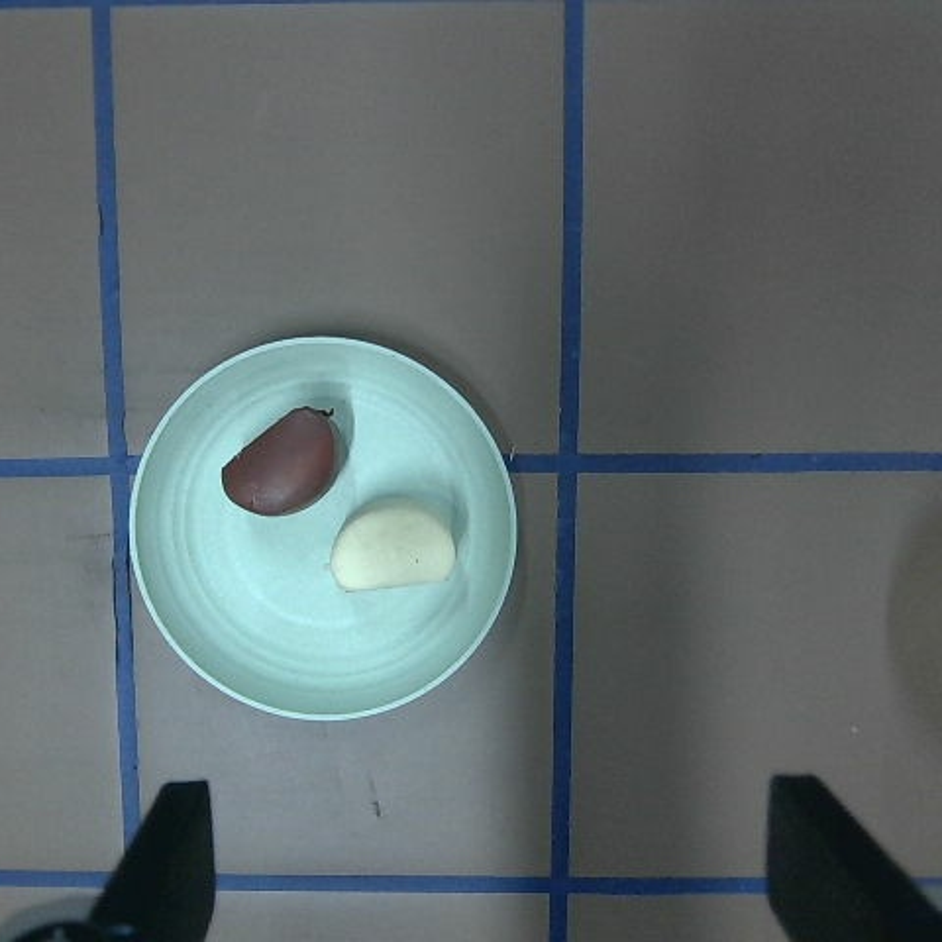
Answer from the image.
Query: Which of the gripper's sides, right or left, faces away from the brown bun near (285, 466) from the wrist camera's view?
Result: right
Query: To push the brown bun near (285, 466) away from the gripper, which side of it should your hand go on, left or right, as seen from the camera?
Result: right
